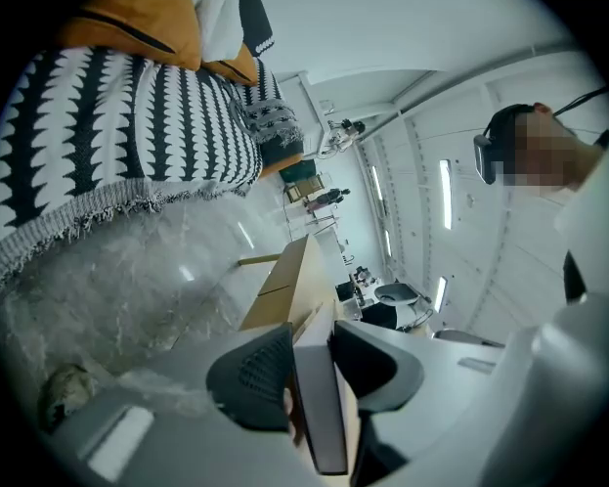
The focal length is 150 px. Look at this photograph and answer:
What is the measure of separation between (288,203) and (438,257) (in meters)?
3.534

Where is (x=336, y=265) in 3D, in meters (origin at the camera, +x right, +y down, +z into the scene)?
(0.622, 0.425, 2.786)

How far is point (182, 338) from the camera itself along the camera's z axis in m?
0.339

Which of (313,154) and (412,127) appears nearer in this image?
(313,154)

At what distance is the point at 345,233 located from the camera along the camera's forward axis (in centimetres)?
530.5

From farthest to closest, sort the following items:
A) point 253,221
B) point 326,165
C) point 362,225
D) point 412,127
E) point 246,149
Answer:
point 362,225 → point 326,165 → point 412,127 → point 253,221 → point 246,149

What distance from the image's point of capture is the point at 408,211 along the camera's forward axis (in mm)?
3508

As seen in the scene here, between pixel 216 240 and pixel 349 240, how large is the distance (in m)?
5.133

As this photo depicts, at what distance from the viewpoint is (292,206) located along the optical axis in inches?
104.13

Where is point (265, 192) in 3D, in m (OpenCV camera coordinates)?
(-0.423, -0.557, 1.533)

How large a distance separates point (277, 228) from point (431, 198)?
316.9 cm

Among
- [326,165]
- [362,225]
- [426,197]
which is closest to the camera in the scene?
[426,197]

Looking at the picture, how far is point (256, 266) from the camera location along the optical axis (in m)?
0.919

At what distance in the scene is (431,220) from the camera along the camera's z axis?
266.9cm

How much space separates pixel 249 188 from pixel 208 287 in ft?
1.401

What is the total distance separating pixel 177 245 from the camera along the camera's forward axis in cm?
44.9

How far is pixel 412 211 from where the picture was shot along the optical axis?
130.56 inches

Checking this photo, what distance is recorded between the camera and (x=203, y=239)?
0.584m

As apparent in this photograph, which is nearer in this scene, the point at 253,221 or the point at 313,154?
the point at 253,221

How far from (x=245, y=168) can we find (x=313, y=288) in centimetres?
40.4

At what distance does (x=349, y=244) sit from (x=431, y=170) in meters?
3.636

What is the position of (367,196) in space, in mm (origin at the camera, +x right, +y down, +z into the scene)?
(2187, -1679, 4834)

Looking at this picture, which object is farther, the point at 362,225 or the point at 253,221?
the point at 362,225
